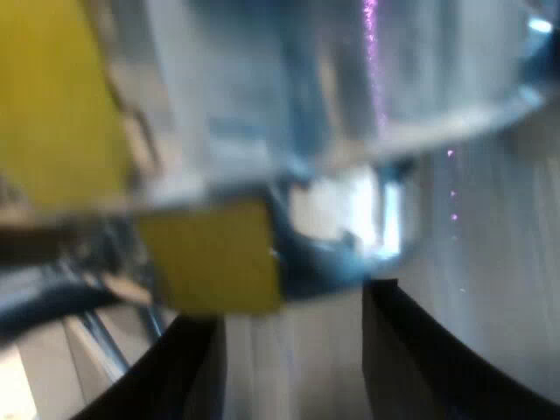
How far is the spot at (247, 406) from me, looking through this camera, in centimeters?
The spot at (247, 406) sits about 18.6cm away.
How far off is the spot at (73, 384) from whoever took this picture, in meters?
It's about 0.190m away.
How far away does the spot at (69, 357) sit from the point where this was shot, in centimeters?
Roughly 18.7cm from the viewpoint.
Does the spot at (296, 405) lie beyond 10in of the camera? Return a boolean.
False
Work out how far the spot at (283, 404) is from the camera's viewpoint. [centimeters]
About 18.5cm.
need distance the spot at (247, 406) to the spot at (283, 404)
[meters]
~0.013m
